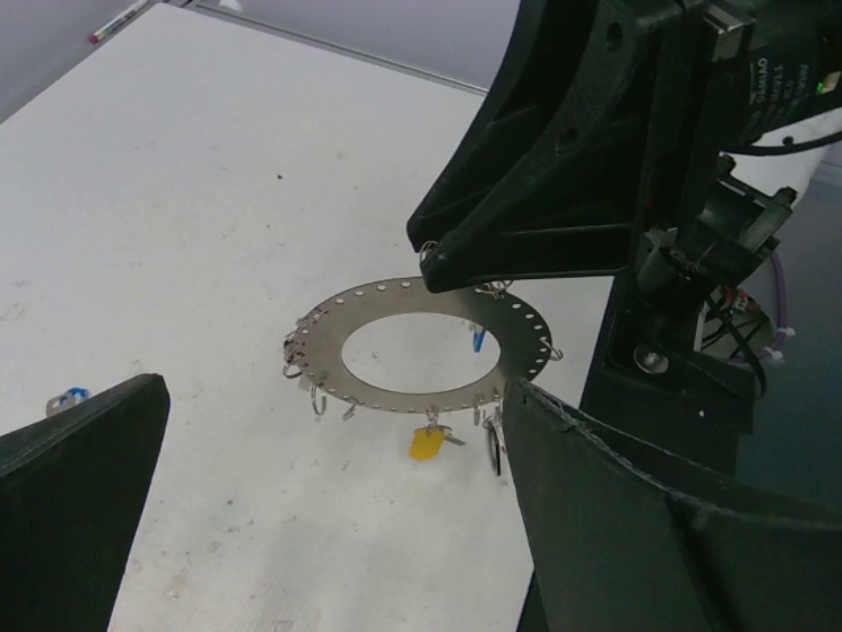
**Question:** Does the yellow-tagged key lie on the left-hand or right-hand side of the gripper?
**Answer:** right

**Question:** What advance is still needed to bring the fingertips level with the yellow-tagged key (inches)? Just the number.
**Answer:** 4.5

